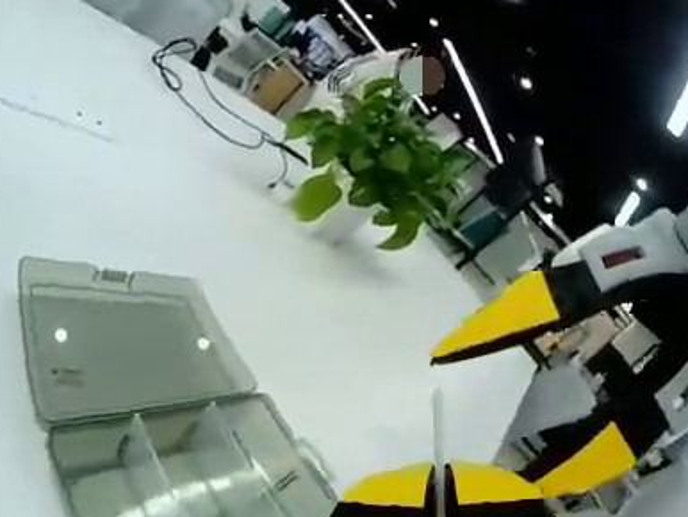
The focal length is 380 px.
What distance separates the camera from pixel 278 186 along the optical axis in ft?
2.466

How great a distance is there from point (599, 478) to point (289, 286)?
431 millimetres

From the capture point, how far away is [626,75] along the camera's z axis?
2.421 m

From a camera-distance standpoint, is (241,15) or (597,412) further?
(241,15)

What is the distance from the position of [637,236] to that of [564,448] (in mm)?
96

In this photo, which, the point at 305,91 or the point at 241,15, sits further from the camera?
the point at 305,91

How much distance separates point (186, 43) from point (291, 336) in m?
0.750

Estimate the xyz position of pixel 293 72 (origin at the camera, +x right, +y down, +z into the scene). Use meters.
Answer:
(-0.728, -2.250, 4.177)

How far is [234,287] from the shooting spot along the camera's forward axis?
39.5 centimetres

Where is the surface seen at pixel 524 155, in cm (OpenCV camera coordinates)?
(100.8, -61.9, 193.1)

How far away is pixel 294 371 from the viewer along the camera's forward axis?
36.0 centimetres

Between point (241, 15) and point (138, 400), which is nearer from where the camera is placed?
point (138, 400)

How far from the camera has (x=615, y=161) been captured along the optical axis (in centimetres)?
338.5

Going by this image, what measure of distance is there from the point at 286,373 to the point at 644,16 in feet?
11.112

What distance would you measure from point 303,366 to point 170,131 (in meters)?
0.438

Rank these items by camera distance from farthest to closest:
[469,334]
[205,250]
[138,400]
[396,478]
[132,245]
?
[205,250]
[132,245]
[138,400]
[469,334]
[396,478]

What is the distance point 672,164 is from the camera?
100.03 inches

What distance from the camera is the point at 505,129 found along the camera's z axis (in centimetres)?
490.6

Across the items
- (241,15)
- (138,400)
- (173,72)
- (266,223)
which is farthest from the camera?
(241,15)

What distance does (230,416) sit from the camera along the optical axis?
0.230 meters

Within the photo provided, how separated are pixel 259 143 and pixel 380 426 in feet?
2.333

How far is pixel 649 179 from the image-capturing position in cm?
300.7

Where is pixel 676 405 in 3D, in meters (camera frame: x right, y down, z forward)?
(0.121, 0.054, 0.090)
